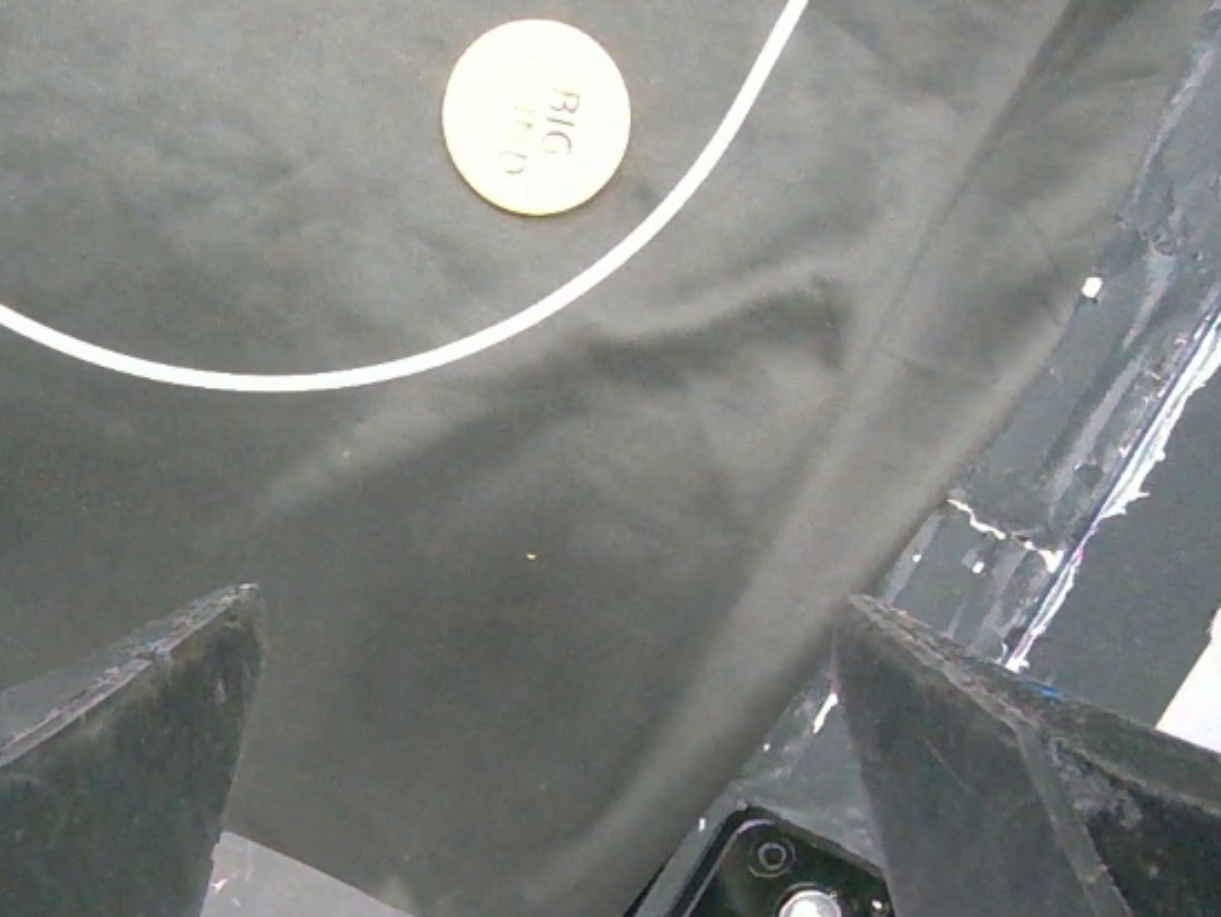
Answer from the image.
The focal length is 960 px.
**What width must the gripper clear to close on the yellow disc at (533,112) (cm)? Answer in a sentence.**
To grasp the yellow disc at (533,112), the gripper must open about 5.1 cm.

**Depth estimate for the yellow disc at (533,112), please. (Unit: cm) Answer in a sentence.**
Relative to the camera, the yellow disc at (533,112) sits at a depth of 26.1 cm.

